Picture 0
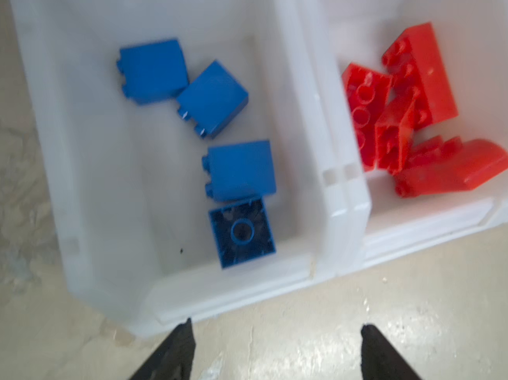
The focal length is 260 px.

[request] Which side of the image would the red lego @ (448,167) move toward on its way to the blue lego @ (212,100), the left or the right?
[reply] left
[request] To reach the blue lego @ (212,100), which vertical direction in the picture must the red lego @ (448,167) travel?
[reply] up
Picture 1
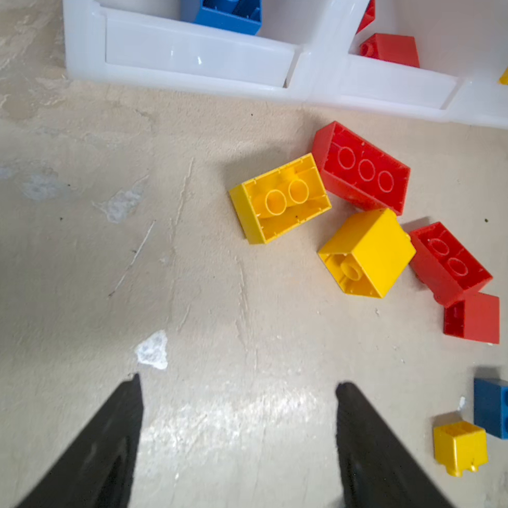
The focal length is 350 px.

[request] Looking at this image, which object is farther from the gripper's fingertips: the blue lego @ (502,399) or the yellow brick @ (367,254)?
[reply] the blue lego
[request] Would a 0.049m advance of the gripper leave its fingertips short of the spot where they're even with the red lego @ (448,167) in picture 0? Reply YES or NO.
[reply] YES
